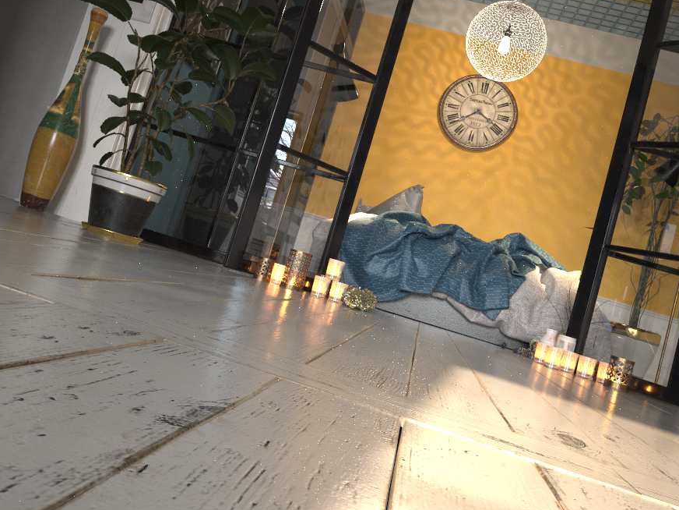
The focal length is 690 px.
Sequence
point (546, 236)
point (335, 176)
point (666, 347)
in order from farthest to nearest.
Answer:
point (546, 236), point (335, 176), point (666, 347)

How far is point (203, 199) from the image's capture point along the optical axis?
12.7ft

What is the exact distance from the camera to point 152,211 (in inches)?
128

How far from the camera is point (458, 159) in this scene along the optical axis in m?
6.35

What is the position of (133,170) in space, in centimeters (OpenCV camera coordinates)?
(-118, -48, 392)

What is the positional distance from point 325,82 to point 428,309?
151 cm

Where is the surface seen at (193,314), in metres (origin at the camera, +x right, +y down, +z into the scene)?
(-0.26, 0.11, 1.24)

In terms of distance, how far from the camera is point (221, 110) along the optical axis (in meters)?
3.37

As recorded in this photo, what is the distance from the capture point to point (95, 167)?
3128 millimetres

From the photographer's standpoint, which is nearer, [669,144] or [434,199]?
[669,144]

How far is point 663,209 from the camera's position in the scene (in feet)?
11.0

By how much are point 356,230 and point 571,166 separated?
9.57 ft

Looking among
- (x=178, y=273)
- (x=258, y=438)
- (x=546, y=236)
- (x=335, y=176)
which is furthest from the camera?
(x=546, y=236)

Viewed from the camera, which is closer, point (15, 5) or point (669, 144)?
point (669, 144)

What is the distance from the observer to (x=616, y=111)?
6200 millimetres

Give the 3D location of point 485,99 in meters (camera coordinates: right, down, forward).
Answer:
(1.36, -1.44, 6.31)

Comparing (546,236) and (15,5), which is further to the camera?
(546,236)

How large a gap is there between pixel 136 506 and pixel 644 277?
11.0 ft

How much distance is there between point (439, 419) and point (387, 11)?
10.4 feet

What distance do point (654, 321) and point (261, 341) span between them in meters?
2.66

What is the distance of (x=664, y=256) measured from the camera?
3280 mm

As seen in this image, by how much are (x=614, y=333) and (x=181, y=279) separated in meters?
2.32

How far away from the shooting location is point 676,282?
322 cm
